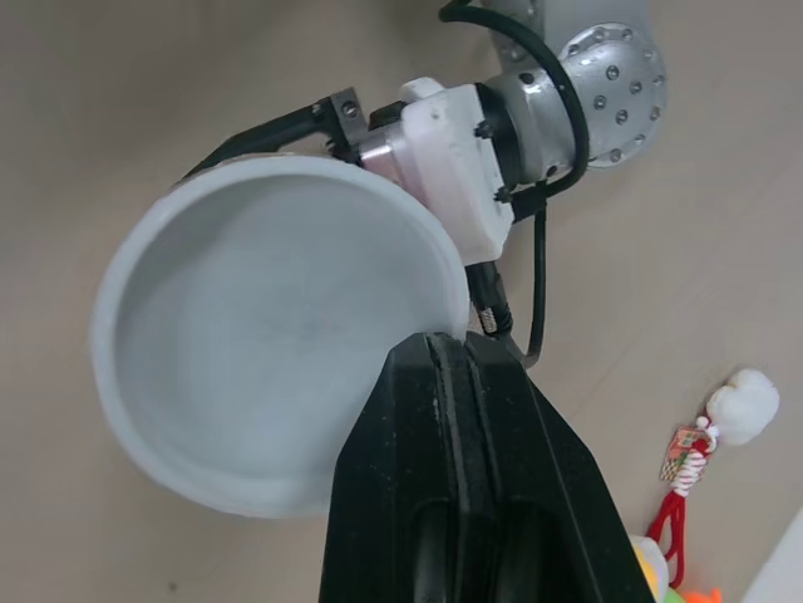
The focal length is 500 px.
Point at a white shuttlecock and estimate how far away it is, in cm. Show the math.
Position in the image: (743, 407)
Edges: (719, 428), (770, 381)
Size in pixels = √((770 - 719)² + (428 - 381)²) = 69 px
Actual size ≈ 6.3 cm
Depth = focal length × actual size / size in pixels = 500 × 6.3 / 69 = 45.7 cm
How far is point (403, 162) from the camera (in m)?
0.144
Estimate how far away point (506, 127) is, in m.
0.195
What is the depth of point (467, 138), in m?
0.143
